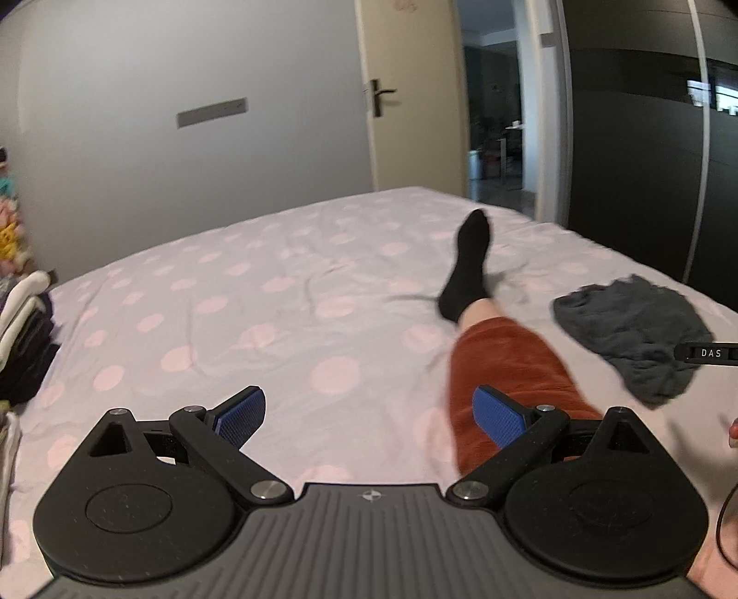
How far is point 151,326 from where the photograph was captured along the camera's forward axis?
1.957 feet

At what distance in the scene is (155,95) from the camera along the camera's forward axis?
1.340 m

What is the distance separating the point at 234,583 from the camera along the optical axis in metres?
0.036

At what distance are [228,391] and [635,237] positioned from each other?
1854mm

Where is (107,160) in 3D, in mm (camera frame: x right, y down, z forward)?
(-1471, -831, 1361)

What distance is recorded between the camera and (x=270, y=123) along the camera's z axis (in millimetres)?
1673

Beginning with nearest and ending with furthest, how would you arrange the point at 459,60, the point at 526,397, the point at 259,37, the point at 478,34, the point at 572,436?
the point at 572,436
the point at 526,397
the point at 259,37
the point at 459,60
the point at 478,34

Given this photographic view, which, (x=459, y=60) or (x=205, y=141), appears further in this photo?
(x=459, y=60)

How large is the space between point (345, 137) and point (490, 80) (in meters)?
2.581

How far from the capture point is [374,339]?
0.515 meters

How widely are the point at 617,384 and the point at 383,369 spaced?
330 millimetres

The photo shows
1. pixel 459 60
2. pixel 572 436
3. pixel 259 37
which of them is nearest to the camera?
pixel 572 436

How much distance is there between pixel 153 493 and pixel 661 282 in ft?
2.965

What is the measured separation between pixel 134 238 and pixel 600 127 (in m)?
2.583

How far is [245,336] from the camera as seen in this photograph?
54.6cm

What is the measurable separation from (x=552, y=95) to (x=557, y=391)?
1.780 m

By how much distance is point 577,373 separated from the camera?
402mm

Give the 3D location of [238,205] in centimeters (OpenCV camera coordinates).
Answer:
(-74.9, -59.0, 179.0)

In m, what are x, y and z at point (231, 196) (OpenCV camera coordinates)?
(-0.784, -0.639, 1.757)

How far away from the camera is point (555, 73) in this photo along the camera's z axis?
125.0cm

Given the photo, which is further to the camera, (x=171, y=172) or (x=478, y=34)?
(x=478, y=34)

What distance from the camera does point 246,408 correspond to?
11.4cm

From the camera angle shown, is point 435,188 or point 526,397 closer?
point 526,397
